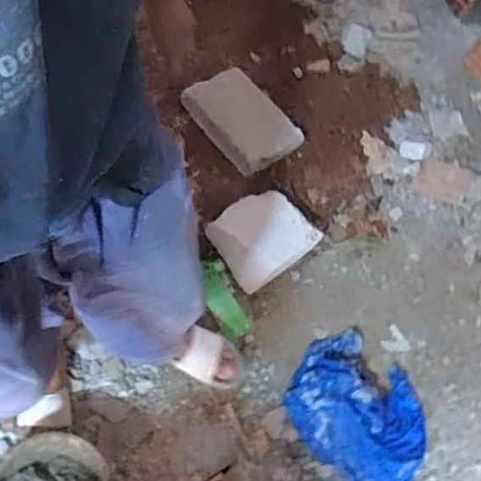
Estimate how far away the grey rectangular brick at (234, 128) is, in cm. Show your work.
Opposite edges: (200, 81), (276, 162)
True size ≈ 31.9 cm
Apparent size = √((276 − 200)² + (162 − 81)²) = 111 px
Focal length ≈ 540 px
Distance = focal length × true size / apparent size = 540 × 31.9 / 111 = 155.2 cm
